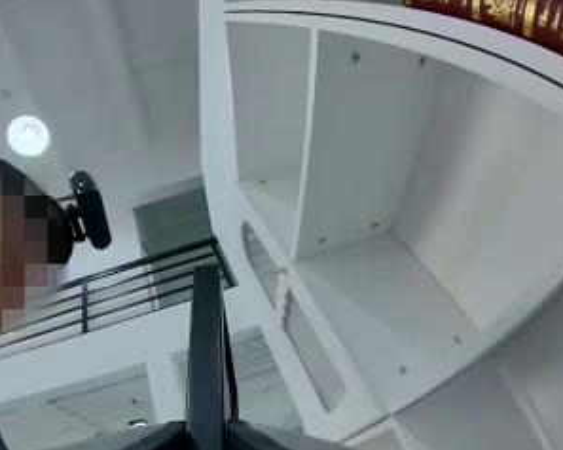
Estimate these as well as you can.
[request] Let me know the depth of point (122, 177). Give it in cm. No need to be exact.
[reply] 346cm.
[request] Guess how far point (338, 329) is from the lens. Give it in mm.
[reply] 455mm.
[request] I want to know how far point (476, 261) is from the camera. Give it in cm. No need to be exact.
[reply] 46cm.
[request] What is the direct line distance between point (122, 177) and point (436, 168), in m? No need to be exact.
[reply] 3.83m.
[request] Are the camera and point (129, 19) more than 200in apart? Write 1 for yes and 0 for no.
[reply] 0
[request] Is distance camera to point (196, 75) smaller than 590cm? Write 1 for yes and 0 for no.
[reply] 1
